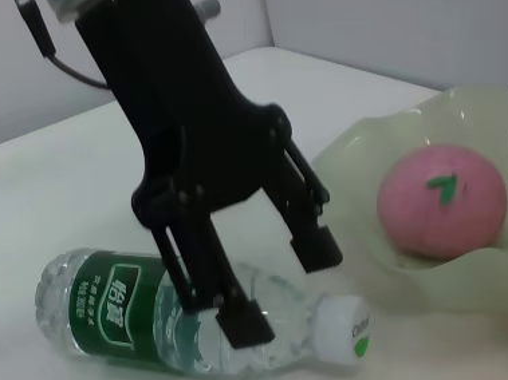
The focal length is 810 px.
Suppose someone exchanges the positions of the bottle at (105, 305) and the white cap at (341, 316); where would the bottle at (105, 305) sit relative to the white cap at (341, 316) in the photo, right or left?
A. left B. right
B. right
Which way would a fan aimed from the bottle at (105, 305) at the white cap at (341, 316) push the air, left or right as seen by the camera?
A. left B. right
B. right
